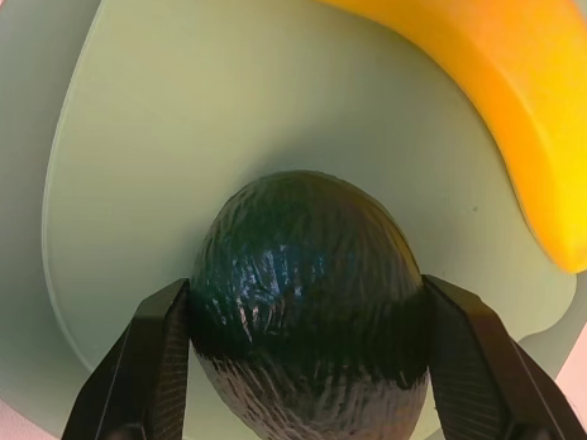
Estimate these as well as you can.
(1) Which of the image's two halves, right or left, should you print if you want the yellow banana in the print?
Solution: right
(2) If someone viewed this photo upside down, would the yellow banana look higher than the dark green avocado to them?
Solution: no
(3) After rotating the picture a whole turn, is the dark green avocado on the right or left of the yellow banana?
Solution: left
